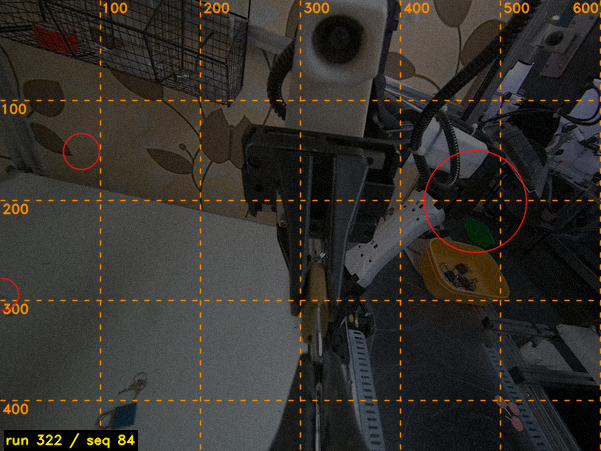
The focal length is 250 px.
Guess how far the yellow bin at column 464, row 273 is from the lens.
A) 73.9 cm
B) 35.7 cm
A

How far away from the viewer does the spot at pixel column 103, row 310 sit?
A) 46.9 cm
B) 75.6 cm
A

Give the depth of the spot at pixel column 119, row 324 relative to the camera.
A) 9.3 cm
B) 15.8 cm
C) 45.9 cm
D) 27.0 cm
C

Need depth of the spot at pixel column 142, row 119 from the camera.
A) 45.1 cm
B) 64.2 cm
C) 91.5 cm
B

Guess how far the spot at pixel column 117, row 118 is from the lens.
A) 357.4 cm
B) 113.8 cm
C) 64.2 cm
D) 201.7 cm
C

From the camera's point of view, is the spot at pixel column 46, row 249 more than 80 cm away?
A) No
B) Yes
A

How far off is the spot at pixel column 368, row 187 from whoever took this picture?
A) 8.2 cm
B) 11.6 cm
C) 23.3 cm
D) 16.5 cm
D

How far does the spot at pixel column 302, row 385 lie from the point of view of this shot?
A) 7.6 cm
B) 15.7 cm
A

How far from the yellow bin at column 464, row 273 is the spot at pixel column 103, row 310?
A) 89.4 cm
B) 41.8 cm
A

